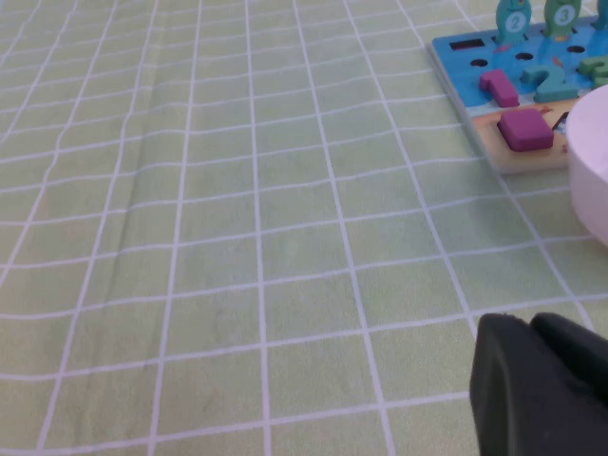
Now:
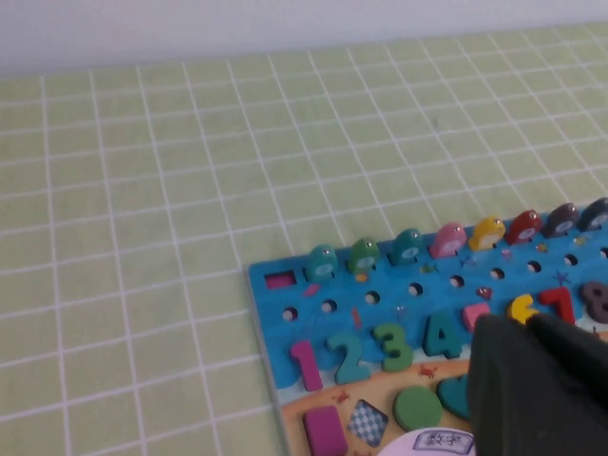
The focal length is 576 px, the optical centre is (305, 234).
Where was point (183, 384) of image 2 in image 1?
[366, 112]
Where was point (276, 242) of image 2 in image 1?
[462, 29]
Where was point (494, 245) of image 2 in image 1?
out of view
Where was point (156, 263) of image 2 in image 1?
[340, 48]
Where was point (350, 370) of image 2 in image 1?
[553, 85]
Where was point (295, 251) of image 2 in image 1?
[482, 29]
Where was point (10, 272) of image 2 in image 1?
[211, 59]
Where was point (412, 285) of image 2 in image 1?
out of view
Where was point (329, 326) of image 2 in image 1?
[524, 68]
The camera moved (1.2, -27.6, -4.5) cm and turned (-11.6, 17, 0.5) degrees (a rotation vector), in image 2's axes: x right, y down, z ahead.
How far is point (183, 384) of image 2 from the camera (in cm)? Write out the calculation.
Same point in image 1: (366, 112)
Lens distortion: small
Without the rotation = (366, 112) rotated by (11.6, -17, -0.5) degrees = (189, -20)
Parallax in y = -20 − 384 = -404 px
Pixels from centre = -20 − 234 = -254 px
Depth = (focal length × move down − pixels from centre × move ahead) / parallax = (576 × (-27.6) − (-254) × (-4.5)) / (-404) = (-15897.6 − 1143) / (-404) = -17040.6 / (-404) = 42.2 cm
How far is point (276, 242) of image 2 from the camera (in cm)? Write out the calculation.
Same point in image 1: (462, 29)
Lens distortion: small
Without the rotation = (462, 29) rotated by (11.6, -17, -0.5) degrees = (291, -105)
Parallax in y = -105 − 242 = -347 px
Pixels from centre = -105 − 234 = -339 px
Depth = (focal length × move down − pixels from centre × move ahead) / parallax = (576 × (-27.6) − (-339) × (-4.5)) / (-347) = (-15897.6 − 1525.5) / (-347) = -17423.1 / (-347) = 50.2 cm
